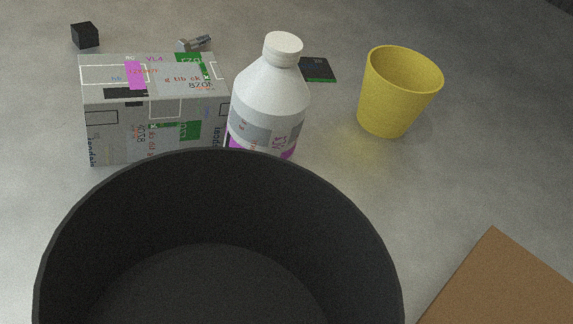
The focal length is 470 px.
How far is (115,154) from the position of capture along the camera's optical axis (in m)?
0.437

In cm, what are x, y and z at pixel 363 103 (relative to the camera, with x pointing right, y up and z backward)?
(8.9, 6.7, -54.6)

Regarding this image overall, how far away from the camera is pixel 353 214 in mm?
319

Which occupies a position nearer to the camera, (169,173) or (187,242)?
(169,173)

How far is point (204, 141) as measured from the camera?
0.464 metres

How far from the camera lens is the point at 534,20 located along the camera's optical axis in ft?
2.962

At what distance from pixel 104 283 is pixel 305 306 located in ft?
0.509

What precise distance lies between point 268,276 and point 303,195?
0.297 ft

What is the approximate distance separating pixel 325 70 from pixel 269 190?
31.7cm

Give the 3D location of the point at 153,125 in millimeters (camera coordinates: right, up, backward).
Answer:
(-120, 33, -427)

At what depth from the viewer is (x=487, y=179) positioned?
1.796ft

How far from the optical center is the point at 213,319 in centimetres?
35.8

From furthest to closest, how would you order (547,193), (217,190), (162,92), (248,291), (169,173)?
1. (547,193)
2. (162,92)
3. (248,291)
4. (217,190)
5. (169,173)

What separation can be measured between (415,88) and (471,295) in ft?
0.867

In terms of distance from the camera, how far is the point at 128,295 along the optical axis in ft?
1.171

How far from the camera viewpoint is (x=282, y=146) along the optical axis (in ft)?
1.335

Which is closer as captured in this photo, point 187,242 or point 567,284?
point 187,242
